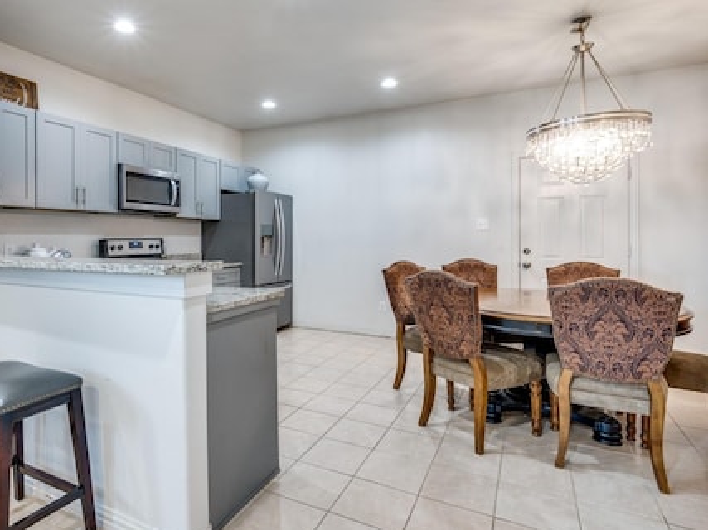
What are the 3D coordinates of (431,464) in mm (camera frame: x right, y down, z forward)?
(382, 1052, 2399)

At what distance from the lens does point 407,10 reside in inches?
111

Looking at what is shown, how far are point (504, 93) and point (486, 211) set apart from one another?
124 centimetres

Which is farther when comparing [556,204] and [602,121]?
[556,204]

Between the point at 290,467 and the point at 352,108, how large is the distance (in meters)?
3.98

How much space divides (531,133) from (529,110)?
57.8 inches

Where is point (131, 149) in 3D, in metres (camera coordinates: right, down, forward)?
(-2.09, -1.08, 3.60)

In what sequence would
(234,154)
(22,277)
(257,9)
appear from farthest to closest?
(234,154), (257,9), (22,277)

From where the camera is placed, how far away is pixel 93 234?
3.60 m

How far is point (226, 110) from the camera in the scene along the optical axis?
4721 millimetres

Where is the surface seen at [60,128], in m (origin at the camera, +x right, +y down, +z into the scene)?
(-2.31, -1.08, 2.93)

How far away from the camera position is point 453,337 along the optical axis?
2.55m

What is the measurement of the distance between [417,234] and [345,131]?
1.57 meters

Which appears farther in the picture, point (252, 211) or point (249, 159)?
point (249, 159)

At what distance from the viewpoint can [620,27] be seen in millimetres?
3302

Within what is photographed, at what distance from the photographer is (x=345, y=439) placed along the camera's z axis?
102 inches

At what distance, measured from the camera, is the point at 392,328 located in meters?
5.22

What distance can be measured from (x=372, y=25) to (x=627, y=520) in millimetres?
3091

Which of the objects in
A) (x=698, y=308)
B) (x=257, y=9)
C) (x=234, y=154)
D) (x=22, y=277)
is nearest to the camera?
(x=22, y=277)

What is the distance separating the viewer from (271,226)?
503 cm

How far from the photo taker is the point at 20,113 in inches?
103

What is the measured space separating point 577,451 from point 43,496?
279cm

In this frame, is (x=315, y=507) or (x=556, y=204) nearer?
(x=315, y=507)
